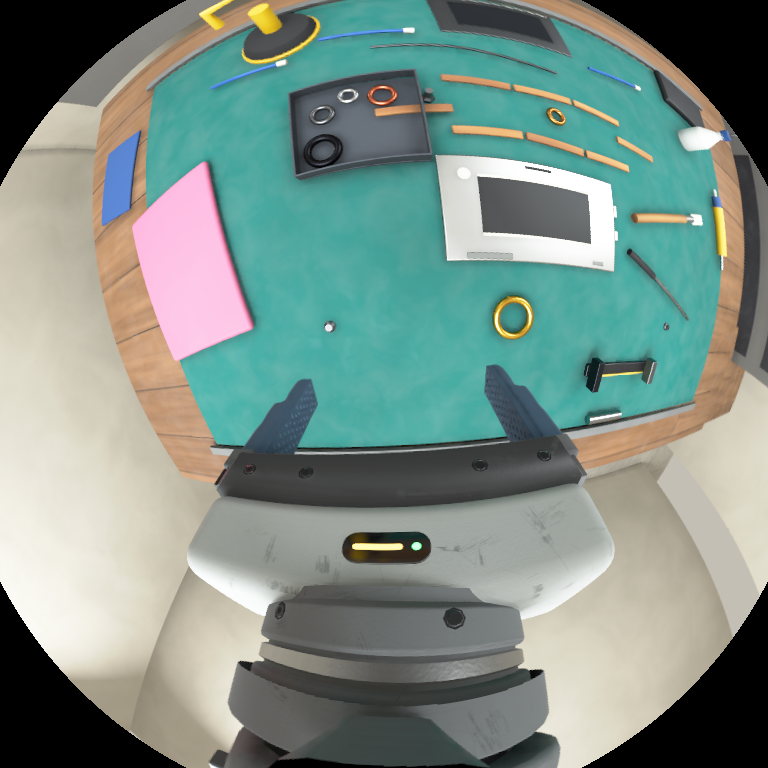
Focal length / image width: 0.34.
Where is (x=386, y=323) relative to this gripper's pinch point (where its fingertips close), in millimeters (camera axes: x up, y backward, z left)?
(79, -166, 6)

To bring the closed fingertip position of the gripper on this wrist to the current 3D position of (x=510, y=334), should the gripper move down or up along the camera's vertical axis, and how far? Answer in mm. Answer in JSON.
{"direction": "up", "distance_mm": 67}

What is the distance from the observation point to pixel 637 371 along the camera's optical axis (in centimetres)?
31.7

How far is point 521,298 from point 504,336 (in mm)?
56

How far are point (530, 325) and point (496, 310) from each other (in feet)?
0.180

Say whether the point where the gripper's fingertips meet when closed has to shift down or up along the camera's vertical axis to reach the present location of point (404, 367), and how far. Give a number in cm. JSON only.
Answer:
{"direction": "up", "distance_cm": 2.4}

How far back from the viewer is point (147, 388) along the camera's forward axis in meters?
0.425

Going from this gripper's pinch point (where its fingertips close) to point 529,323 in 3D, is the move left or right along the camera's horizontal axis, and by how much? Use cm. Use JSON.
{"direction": "right", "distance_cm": 18.4}

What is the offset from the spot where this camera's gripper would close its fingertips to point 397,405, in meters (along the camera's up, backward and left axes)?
(-0.031, -0.224, -0.011)

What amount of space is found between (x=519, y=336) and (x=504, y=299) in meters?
0.055

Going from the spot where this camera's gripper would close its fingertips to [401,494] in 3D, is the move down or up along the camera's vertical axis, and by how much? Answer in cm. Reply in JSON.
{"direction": "down", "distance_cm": 2.7}

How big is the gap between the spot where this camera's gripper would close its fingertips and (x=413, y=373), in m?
0.200

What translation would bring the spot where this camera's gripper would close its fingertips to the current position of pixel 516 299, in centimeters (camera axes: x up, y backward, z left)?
(10.8, -12.6, -15.9)

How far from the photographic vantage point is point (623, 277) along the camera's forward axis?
25.7 cm

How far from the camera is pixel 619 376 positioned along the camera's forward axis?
334 millimetres

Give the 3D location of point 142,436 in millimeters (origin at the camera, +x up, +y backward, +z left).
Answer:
(-301, -1014, 1384)

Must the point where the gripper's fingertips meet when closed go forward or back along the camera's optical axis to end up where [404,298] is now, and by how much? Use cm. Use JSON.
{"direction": "forward", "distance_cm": 14.9}

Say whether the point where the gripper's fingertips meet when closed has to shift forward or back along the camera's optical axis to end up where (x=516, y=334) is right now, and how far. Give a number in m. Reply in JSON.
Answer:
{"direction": "forward", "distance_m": 0.149}

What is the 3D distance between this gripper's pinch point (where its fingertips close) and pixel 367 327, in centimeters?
18.8

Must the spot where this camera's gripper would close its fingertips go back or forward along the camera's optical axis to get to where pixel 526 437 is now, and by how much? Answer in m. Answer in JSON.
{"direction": "back", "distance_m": 0.066}
